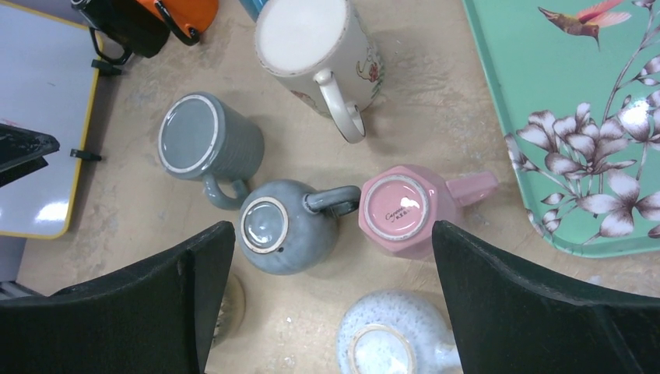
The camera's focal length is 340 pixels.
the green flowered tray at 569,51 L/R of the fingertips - Right.
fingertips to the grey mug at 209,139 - 26.1cm.
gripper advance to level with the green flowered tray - 21.2cm.
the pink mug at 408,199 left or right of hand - Right.
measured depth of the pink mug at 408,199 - 24.1cm.
